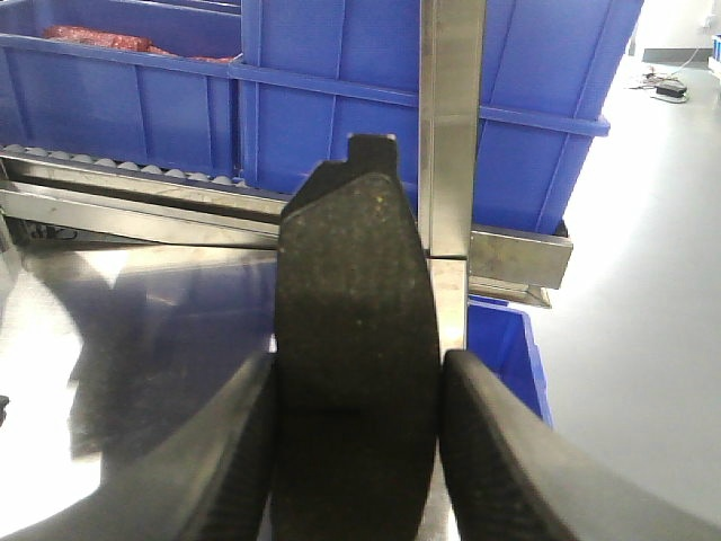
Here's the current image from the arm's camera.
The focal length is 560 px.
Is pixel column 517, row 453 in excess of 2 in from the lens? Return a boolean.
True
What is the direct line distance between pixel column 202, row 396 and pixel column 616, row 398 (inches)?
59.3
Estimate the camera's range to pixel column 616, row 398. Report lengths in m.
1.657
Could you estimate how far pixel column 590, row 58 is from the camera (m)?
0.642
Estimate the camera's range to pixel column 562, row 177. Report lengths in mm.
718
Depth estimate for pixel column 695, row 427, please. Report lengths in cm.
156.5
